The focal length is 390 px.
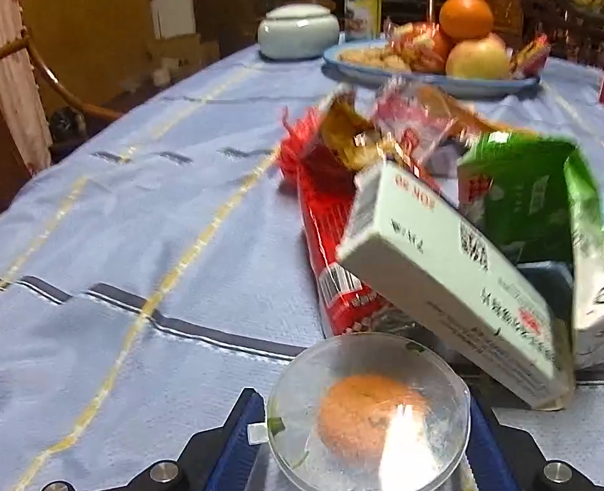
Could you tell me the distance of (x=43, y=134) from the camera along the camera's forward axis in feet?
4.910

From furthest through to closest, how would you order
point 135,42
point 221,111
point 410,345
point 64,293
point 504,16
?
point 135,42
point 504,16
point 221,111
point 64,293
point 410,345

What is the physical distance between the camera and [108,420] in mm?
134

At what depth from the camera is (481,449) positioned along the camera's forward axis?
0.265 ft

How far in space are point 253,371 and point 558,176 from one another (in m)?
0.147

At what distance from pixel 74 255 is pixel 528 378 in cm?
25.6

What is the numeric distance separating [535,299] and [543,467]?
3.12 inches

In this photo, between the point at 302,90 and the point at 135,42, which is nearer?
the point at 302,90

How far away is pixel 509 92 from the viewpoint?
1.361 feet

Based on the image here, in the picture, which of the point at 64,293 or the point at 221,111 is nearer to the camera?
the point at 64,293

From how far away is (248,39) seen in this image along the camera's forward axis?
205.1 centimetres

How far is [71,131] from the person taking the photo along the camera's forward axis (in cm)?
156.1

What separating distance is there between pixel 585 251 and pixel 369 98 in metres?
0.347

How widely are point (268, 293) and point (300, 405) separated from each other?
0.266 ft

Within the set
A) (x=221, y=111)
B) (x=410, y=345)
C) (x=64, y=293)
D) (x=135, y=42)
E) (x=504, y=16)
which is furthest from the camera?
(x=135, y=42)

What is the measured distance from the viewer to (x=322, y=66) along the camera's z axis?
21.60 inches

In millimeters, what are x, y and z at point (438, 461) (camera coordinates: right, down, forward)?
(35, 57, 88)

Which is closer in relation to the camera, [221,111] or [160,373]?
[160,373]

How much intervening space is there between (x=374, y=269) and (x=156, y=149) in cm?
30.3

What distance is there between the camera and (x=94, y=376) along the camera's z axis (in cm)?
15.1

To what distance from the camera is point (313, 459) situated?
0.095 metres

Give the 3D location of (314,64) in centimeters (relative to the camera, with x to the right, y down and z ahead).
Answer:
(1.0, -28.1, 56.4)

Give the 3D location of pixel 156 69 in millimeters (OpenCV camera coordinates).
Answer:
(-910, -1080, 2119)
